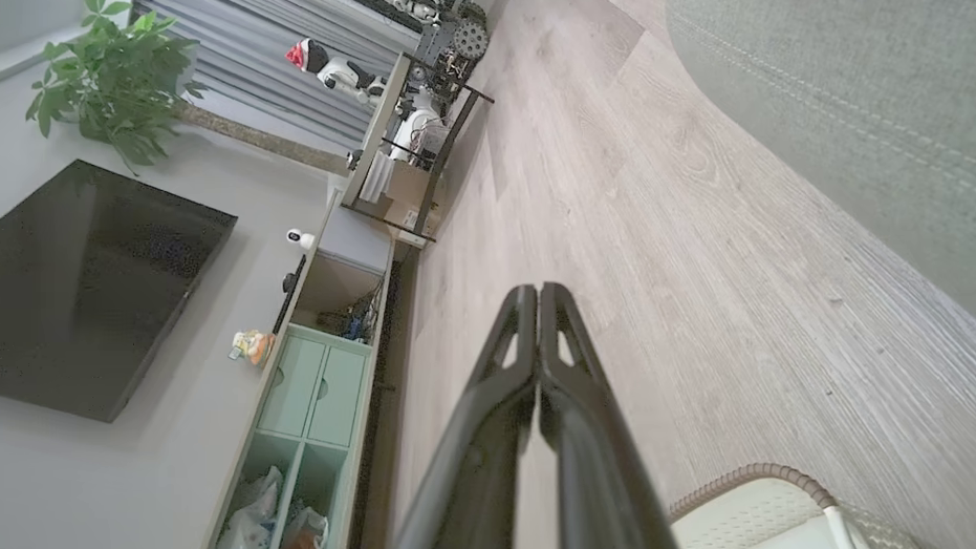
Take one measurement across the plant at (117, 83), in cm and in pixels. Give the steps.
Actual size ≈ 76.0 cm
Edge pixels: (82, 134), (164, 17)
Apparent size = √((164 − 82)² + (134 − 17)²) = 143 px
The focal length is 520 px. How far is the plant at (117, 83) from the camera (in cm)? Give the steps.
Depth = focal length × actual size ÷ apparent size = 520 × 76.0 ÷ 143 = 276.4 cm
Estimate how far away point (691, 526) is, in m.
0.441
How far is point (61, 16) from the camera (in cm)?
308.7
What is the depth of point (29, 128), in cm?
247.1
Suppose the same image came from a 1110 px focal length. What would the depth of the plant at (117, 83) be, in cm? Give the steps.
Depth = focal length × actual size ÷ apparent size = 1110 × 76.0 ÷ 143 = 589.9 cm
